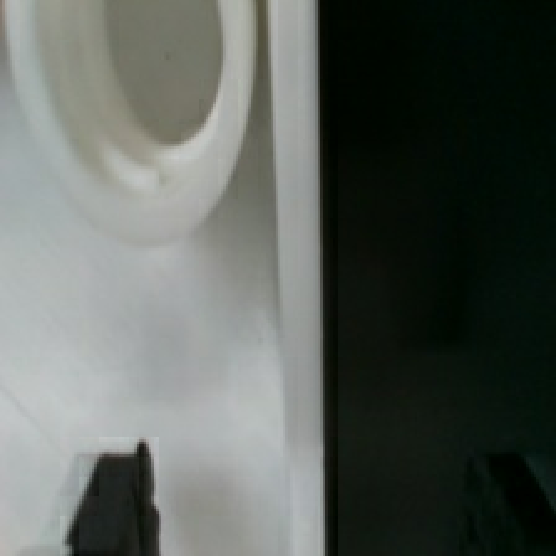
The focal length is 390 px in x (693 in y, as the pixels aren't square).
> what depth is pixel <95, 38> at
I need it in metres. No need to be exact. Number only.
0.08
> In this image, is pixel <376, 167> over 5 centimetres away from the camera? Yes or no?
yes
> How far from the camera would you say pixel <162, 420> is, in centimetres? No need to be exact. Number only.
10
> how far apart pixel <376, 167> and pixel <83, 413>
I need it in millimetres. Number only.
78
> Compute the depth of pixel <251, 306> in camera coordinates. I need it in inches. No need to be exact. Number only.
4
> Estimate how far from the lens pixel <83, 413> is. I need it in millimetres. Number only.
98
